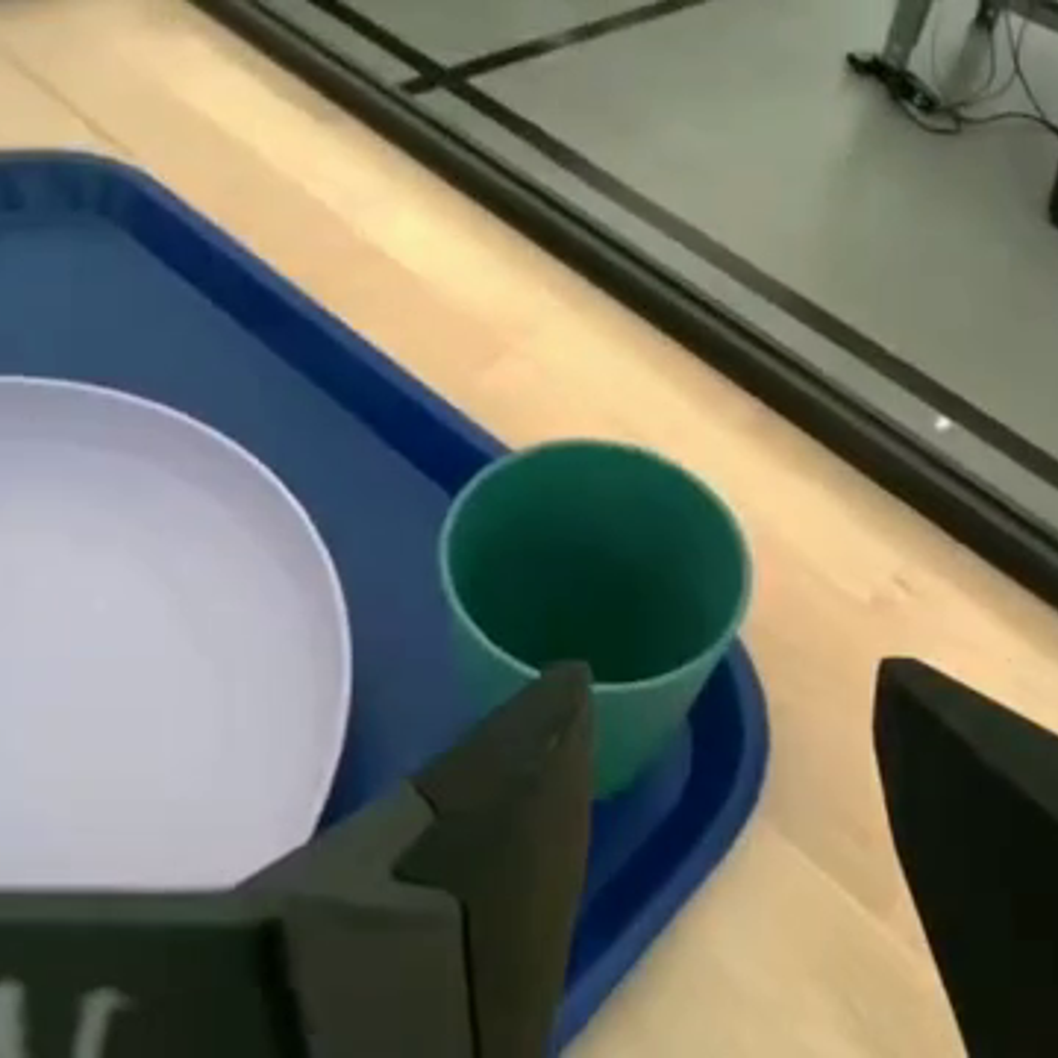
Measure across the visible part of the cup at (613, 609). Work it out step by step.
Physical span ≈ 7.9 cm
Endpoints: (462, 489), (703, 681)
Span in the image = √((703 - 462)² + (681 - 489)²) = 308 px
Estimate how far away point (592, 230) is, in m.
0.470
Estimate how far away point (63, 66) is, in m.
0.514
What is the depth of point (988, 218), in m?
2.220
